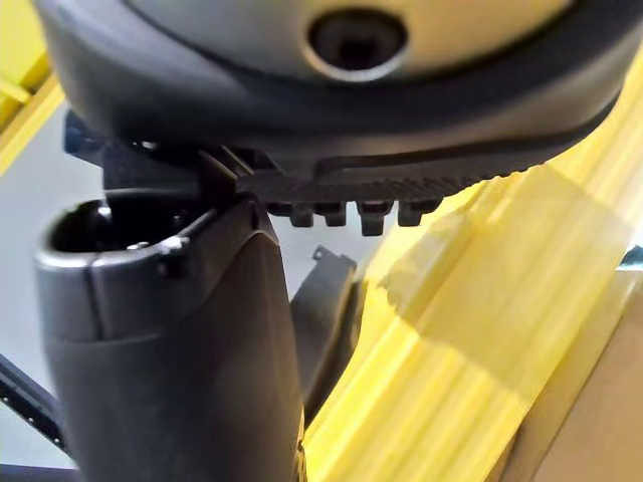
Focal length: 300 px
Work out how far pixel (622, 134) is from the camera's viewpoint. (in cm) -> 9.8
Tell me the distance from the camera to pixel (253, 241). (in cm) -> 6.1
Is it pixel (449, 375) or pixel (248, 419) that's farther from the camera? -> pixel (449, 375)
